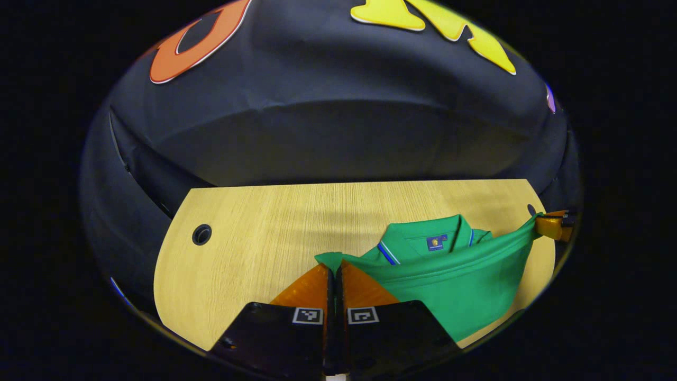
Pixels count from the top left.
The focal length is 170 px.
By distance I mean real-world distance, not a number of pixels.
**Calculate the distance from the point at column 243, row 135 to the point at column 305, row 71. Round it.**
approximately 16 cm

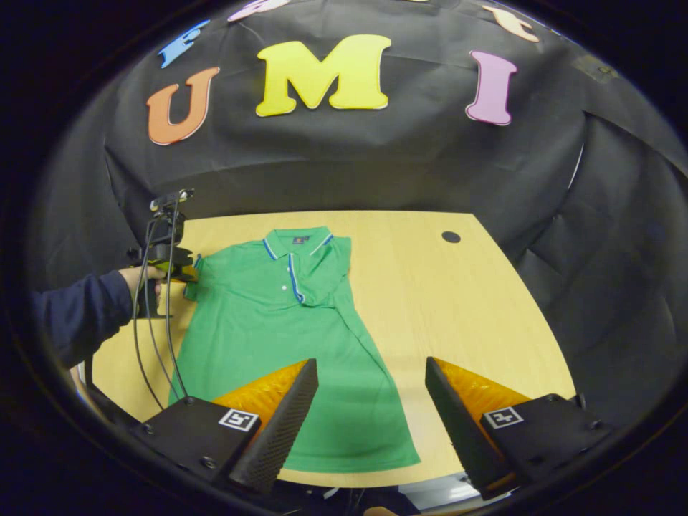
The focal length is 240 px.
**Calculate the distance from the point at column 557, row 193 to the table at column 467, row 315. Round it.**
approximately 71 cm

